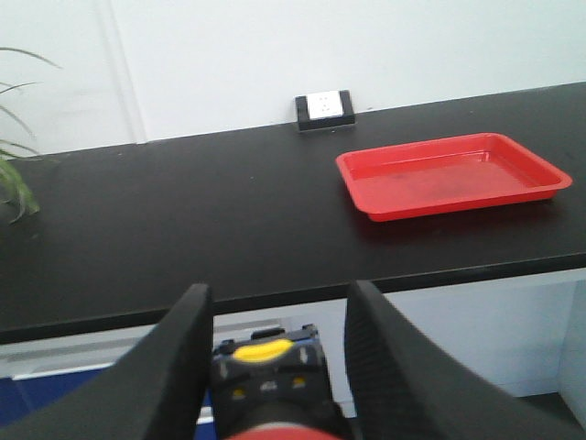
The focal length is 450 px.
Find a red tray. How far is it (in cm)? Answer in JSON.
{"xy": [481, 170], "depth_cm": 82.9}
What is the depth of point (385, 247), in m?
0.652
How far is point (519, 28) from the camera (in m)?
1.176
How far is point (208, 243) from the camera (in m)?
0.724
